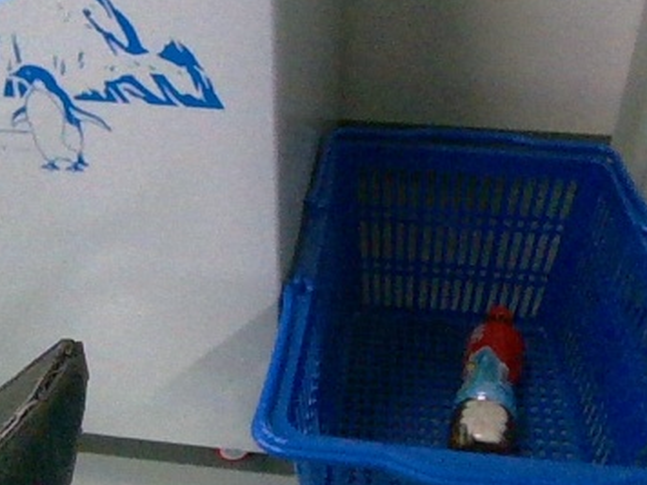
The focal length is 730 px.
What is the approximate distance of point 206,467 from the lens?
75.0cm

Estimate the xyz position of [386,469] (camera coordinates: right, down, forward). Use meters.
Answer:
(0.043, 0.157, 0.508)

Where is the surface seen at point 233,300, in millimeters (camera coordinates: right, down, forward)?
(-75, 48, 607)

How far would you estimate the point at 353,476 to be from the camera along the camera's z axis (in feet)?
1.755

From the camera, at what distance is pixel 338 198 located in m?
0.751

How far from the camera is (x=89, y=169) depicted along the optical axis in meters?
0.544

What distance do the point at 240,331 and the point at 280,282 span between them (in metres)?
0.065

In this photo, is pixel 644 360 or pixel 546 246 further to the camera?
pixel 546 246

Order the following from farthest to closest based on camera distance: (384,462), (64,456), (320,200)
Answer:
(320,200) → (384,462) → (64,456)

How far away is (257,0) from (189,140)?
116 millimetres

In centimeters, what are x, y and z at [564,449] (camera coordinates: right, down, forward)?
(24.2, 20.8, 73.7)

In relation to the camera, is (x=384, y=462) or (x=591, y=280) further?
(x=591, y=280)

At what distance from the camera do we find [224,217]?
1.841 feet

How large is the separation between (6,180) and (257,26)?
236 millimetres

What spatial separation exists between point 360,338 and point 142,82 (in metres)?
0.461

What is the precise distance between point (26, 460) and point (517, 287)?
842 mm

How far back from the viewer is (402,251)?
0.869m

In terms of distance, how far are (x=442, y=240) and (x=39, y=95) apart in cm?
49.9

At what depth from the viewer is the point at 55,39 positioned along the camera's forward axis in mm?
487

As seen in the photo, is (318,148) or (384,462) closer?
(384,462)

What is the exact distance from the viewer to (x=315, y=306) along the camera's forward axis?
2.071ft

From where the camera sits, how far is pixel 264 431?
51.2 cm

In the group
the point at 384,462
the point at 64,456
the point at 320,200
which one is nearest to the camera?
the point at 64,456
